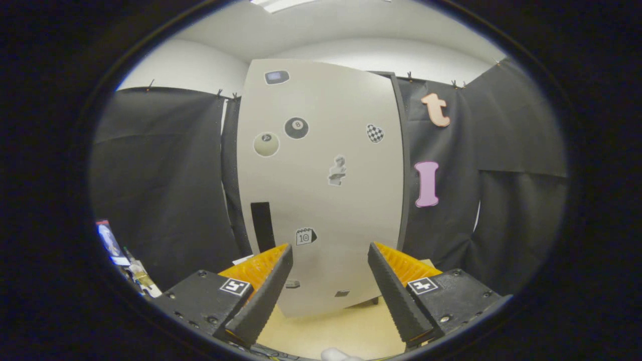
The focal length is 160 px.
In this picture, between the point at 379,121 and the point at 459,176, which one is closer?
the point at 379,121

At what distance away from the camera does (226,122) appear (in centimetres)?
124.7

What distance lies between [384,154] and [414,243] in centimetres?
100.9

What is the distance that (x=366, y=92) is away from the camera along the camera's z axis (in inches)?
11.94

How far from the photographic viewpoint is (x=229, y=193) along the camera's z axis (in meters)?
1.213

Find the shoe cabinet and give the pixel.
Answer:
(321, 185)

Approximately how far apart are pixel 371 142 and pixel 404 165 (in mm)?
113

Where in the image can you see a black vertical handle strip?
[262,226]

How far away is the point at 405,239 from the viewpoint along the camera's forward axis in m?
1.022

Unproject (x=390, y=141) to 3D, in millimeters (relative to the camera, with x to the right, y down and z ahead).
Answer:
(147, -120, 340)

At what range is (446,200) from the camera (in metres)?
0.901

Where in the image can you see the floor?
(341, 326)

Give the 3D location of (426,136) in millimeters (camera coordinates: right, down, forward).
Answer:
(663, -386, 891)

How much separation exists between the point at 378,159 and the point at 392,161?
43 millimetres

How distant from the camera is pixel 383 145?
334mm

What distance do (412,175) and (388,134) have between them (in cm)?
74.9

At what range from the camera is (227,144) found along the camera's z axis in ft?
4.000

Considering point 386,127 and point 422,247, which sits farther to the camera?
point 422,247

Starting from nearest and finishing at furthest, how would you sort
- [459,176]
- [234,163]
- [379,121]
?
[379,121], [459,176], [234,163]

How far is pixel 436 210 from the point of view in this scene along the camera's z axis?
93.2cm
